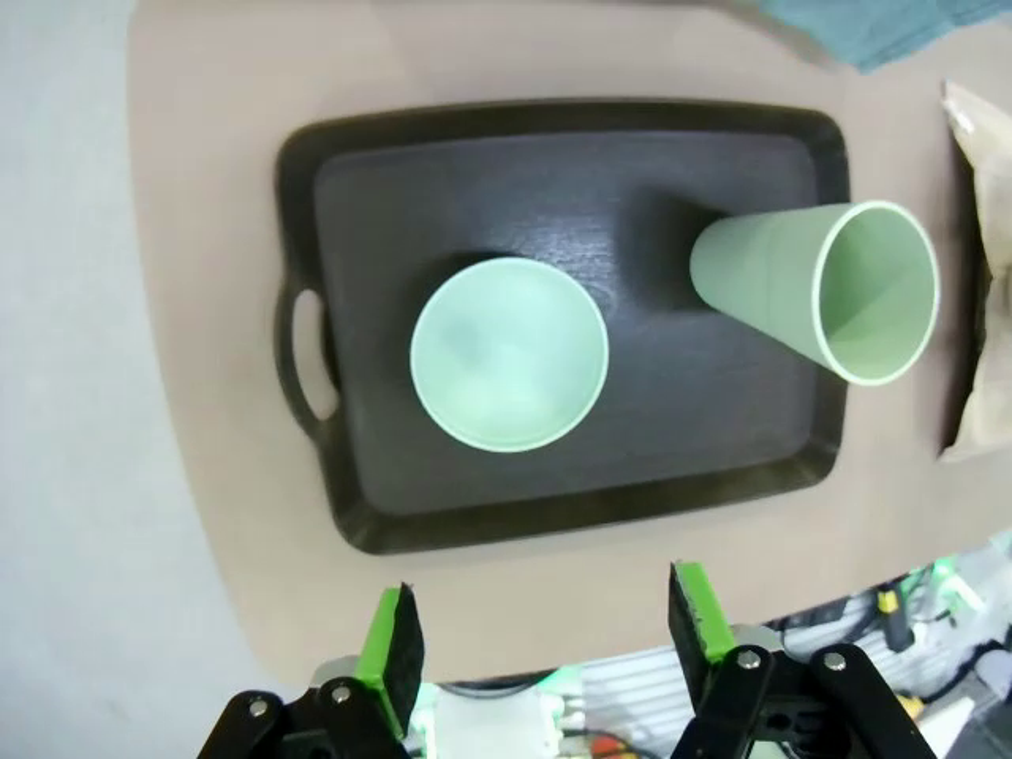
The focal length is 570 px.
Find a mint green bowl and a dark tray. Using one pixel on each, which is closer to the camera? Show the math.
Mint green bowl: at (511, 336), depth ≈ 36.5 cm
Dark tray: at (707, 418), depth ≈ 45.1 cm
Comparison: 36.5 < 45.1
Closer: mint green bowl
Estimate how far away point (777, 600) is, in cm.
55.1
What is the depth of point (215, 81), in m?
0.30
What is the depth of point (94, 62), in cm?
28.0
